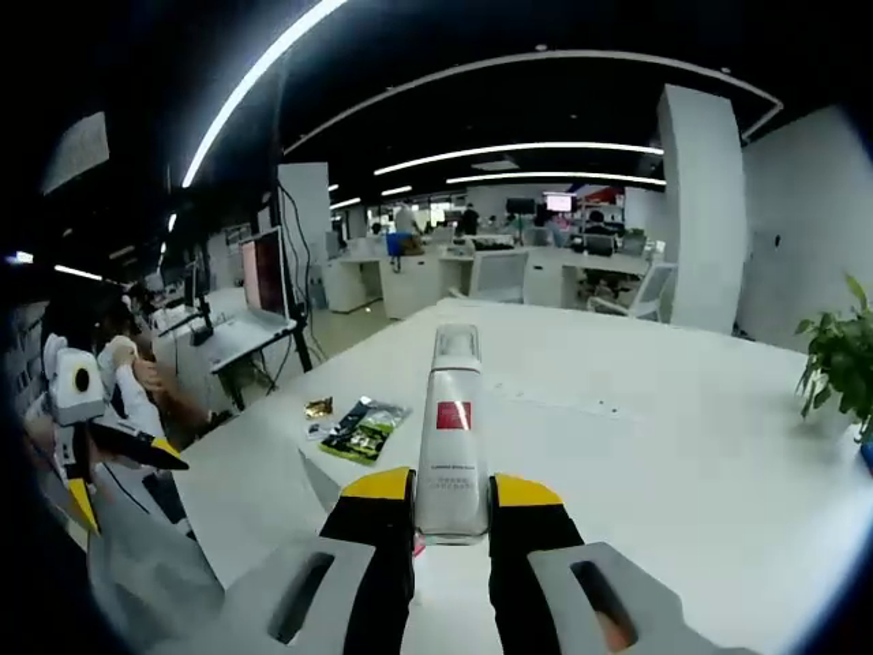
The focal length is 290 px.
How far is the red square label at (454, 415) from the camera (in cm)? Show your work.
True size: about 1.5 cm
Edge pixels: (437, 415), (471, 415)
Apparent size = 471 - 437 = 34 px
Depth = focal length * true size / apparent size = 290 * 1.5 / 34 = 12.8 cm
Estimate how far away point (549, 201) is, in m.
4.614
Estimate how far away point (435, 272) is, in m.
2.673
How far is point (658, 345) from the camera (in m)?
0.694
